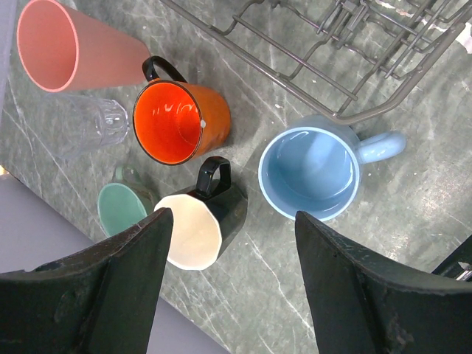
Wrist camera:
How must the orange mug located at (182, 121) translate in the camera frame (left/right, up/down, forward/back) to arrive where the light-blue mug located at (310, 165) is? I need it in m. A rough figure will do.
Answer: right by 0.16 meters / down by 0.06 meters / back by 0.05 meters
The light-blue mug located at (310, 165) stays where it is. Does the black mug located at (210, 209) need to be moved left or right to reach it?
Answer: right
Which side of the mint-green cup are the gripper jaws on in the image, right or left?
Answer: right
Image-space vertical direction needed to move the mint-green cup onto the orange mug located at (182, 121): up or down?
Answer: up
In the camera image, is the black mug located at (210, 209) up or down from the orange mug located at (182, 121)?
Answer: down
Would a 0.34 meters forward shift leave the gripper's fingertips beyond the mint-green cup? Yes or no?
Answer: yes
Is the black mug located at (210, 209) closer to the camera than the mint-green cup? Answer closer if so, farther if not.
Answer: closer
